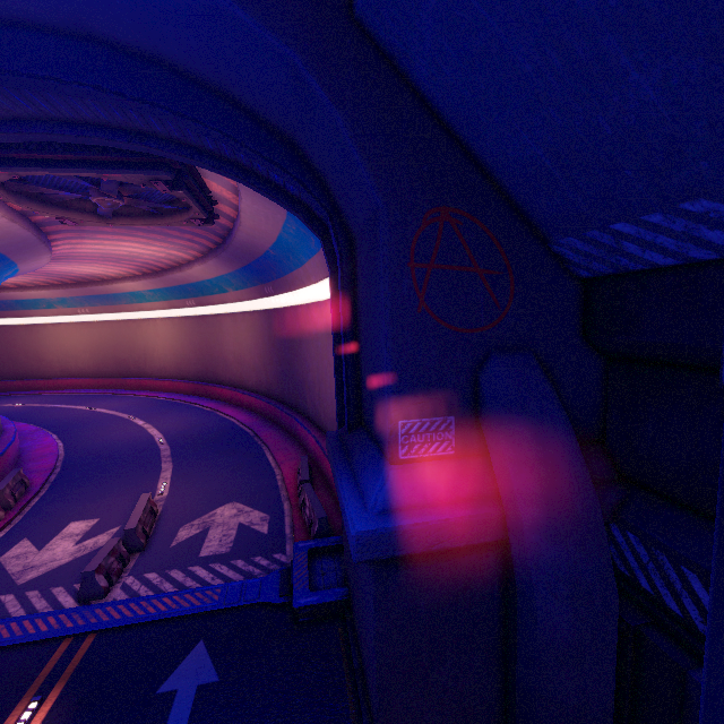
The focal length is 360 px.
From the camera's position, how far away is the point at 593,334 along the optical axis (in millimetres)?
5648

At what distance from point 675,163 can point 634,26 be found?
4.08 feet

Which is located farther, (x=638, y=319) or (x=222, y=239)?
(x=222, y=239)

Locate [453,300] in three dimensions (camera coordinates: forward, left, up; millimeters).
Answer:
(5406, -1360, 921)

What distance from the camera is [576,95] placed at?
352cm

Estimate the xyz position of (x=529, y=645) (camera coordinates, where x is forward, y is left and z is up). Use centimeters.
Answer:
(466, -216, -365)

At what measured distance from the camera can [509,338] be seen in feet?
18.5

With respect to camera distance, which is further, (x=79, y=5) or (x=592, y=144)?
(x=79, y=5)

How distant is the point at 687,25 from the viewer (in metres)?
2.60

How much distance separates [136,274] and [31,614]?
98.7ft

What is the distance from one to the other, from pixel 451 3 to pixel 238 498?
50.0ft

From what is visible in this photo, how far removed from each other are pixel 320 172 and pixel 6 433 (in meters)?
24.0

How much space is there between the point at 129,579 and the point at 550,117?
13600 mm

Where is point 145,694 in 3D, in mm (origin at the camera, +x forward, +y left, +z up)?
(6898, 4128, -6327)

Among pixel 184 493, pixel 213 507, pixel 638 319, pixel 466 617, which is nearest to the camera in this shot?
pixel 638 319

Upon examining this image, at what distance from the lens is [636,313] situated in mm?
4914

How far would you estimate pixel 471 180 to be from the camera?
5.25 metres

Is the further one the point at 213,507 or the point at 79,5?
the point at 213,507

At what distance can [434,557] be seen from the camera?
5.35 m

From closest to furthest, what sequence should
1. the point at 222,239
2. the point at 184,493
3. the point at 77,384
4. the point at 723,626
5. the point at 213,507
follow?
the point at 723,626 < the point at 213,507 < the point at 184,493 < the point at 222,239 < the point at 77,384

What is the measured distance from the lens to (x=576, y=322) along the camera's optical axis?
582 centimetres

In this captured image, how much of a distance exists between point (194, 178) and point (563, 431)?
1298 cm

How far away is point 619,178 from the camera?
388 centimetres
